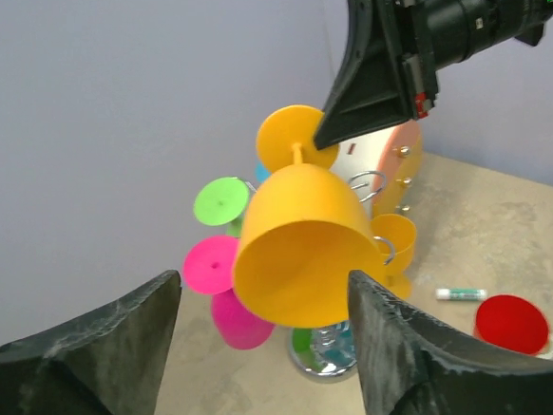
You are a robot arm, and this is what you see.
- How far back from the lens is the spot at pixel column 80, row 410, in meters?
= 0.074
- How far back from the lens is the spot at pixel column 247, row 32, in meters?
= 0.767
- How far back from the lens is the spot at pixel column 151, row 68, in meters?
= 0.642
